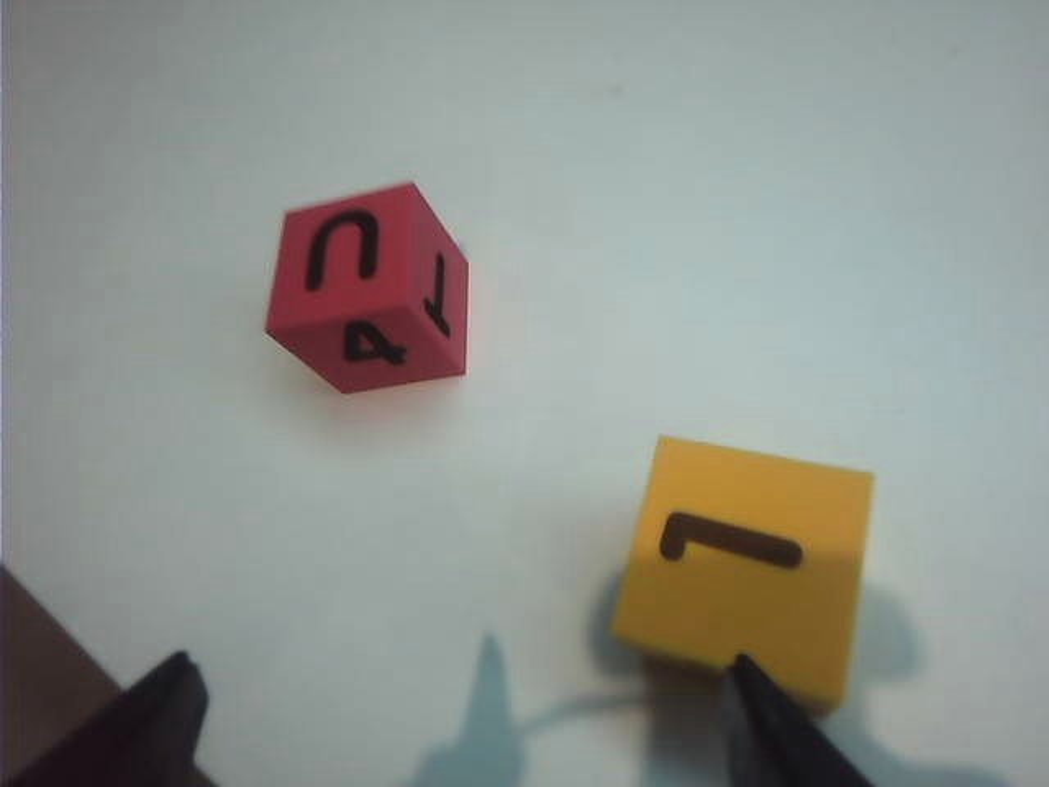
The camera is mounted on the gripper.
Depth check: which is nearer the camera, the pink-red block at (x=369, y=282) or the yellow block at (x=751, y=573)? The yellow block.
Give your best guess for how wide the yellow block at (x=751, y=573) is. 5.0 centimeters.
Give your best guess for how wide the pink-red block at (x=369, y=282) is. 7.5 centimeters.
